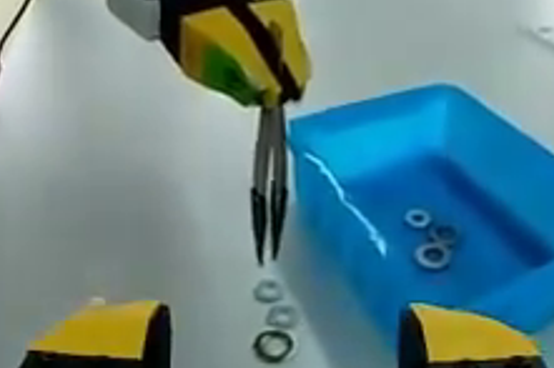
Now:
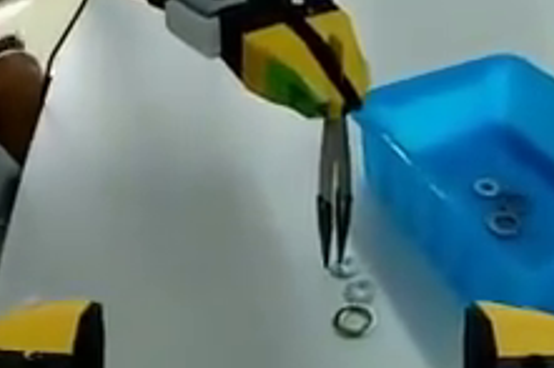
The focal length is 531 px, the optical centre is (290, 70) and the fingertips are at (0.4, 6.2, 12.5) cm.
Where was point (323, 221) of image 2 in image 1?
[256, 217]
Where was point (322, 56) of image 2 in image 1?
[261, 42]
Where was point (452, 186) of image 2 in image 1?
[381, 216]
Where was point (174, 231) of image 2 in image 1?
[105, 240]
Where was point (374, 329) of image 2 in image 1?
[295, 356]
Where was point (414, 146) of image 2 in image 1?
[345, 173]
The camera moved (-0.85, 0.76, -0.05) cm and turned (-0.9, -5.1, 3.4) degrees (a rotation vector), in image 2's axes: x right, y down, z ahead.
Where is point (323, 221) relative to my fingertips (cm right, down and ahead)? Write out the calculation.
In image 1: (256, 217)
Lens distortion: too large to triangulate
Depth: about 22.8 cm
Right of the camera: about 1.5 cm
Down from the camera: about 6.7 cm
From the fingertips = (right, down, depth) - fingertips = (1.5, 6.7, 22.8) - (0.4, 6.2, 12.5) = (1.1, 0.5, 10.3) cm
Between the fingers? no
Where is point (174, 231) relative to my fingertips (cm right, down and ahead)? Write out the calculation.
In image 1: (105, 240)
Lens distortion: too large to triangulate
Depth: about 29.2 cm
Right of the camera: about -6.7 cm
Down from the camera: about 9.3 cm
From the fingertips = (right, down, depth) - fingertips = (-6.7, 9.3, 29.2) - (0.4, 6.2, 12.5) = (-7.1, 3.1, 16.7) cm
Between the fingers? no
